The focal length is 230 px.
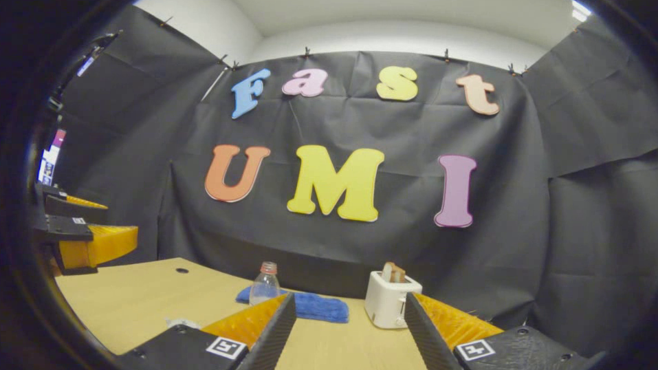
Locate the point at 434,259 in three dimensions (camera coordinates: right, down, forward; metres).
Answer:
(0.368, 0.286, 0.687)

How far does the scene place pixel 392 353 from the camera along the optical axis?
34.2 cm

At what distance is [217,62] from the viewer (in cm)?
139.1

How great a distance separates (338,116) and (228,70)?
1.120 meters

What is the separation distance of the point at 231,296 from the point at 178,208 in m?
0.635

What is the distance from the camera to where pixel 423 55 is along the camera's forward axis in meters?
0.988

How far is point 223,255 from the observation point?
0.850m

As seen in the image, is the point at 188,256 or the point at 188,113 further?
the point at 188,113

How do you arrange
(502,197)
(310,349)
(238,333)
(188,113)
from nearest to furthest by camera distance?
(238,333) → (310,349) → (502,197) → (188,113)

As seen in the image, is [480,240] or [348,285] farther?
[348,285]

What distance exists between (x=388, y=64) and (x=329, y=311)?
49.68 inches

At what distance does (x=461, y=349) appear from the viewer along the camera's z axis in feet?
0.171

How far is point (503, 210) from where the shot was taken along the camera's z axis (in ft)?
2.034

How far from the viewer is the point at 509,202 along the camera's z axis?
616mm

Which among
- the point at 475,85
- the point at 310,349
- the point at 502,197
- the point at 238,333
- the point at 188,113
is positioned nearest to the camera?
the point at 238,333

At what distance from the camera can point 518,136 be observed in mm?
658

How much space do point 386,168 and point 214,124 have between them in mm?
1013

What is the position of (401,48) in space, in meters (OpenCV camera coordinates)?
(0.394, -0.945, 1.076)

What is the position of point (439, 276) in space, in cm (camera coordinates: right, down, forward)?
(38.8, 35.8, 67.1)

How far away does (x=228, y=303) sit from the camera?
528mm

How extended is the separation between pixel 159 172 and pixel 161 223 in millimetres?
318

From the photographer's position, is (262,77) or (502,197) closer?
(502,197)

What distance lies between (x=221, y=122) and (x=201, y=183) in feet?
1.493
